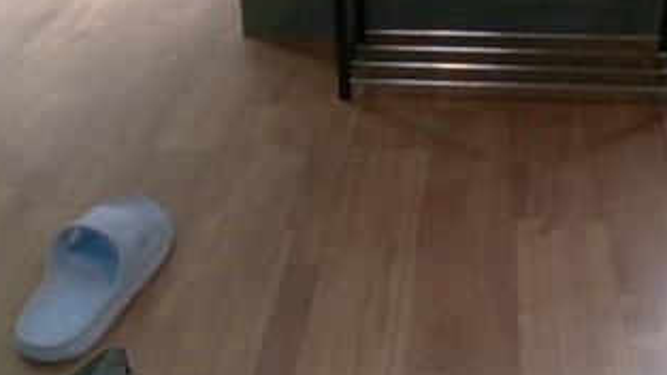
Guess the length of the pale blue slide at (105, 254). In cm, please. roughly 20.4 centimeters
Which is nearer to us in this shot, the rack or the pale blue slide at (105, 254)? the pale blue slide
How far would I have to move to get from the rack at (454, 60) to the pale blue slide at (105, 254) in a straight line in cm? roughly 66.9 centimeters
